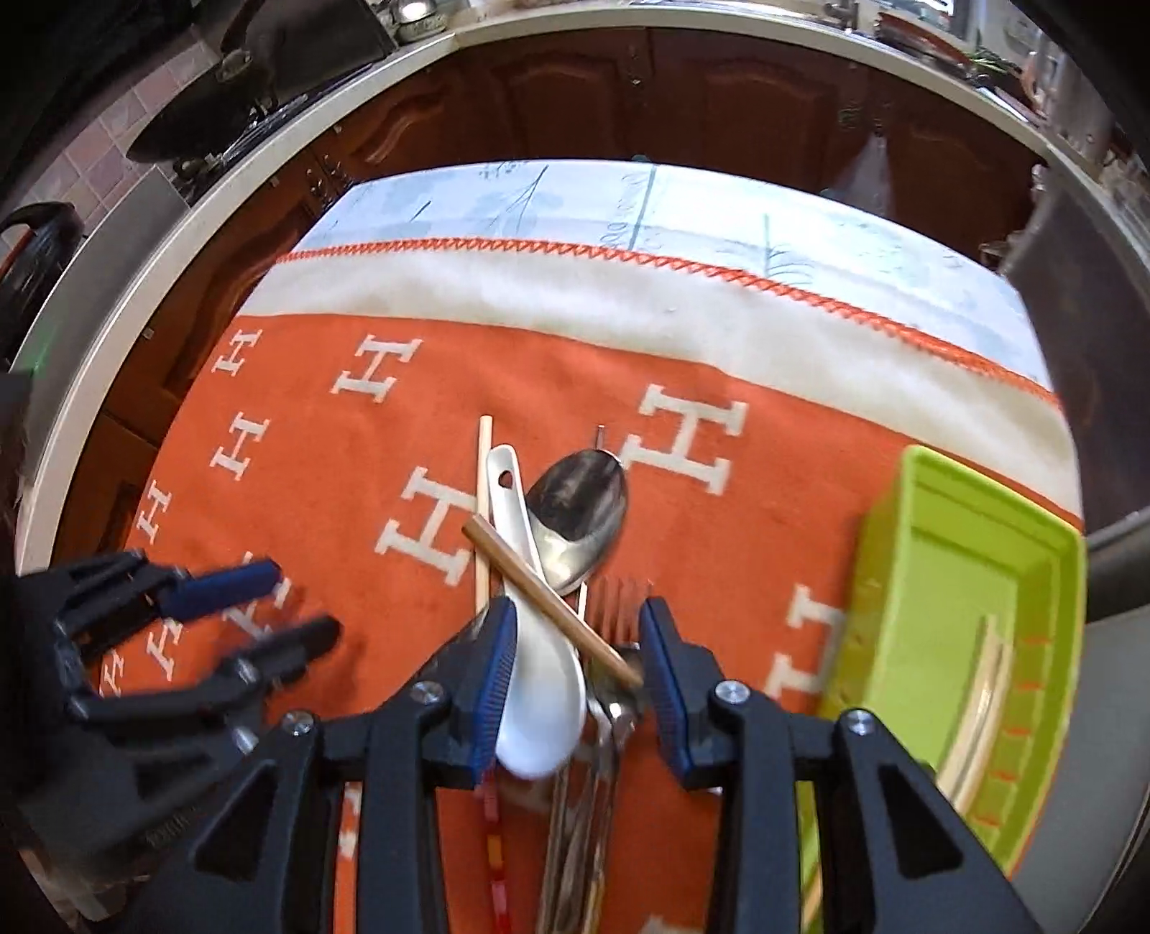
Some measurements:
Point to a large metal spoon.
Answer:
<579, 518>
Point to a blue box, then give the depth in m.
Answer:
I don't see any blue box in this image.
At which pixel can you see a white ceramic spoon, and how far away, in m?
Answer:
<536, 669>, 0.145 m
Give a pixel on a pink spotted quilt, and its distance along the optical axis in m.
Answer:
I can't see the pink spotted quilt here.
